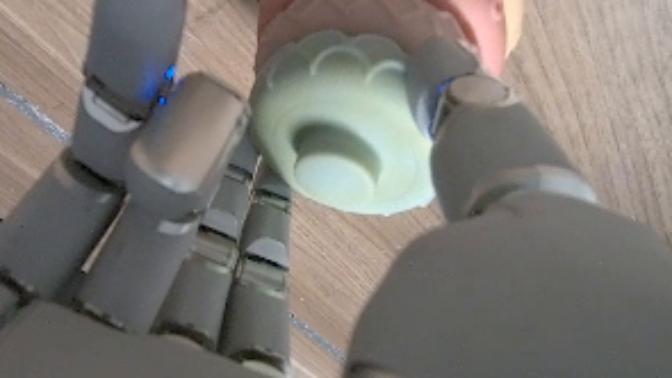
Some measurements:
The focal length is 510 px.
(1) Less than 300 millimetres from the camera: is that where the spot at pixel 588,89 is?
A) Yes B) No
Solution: A
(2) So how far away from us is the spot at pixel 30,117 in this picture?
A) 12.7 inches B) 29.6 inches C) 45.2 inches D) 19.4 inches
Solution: A
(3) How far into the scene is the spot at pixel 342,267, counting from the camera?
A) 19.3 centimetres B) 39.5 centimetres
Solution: B
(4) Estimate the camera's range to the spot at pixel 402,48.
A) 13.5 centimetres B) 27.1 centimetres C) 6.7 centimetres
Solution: A
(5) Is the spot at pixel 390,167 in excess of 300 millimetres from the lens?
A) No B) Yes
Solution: A
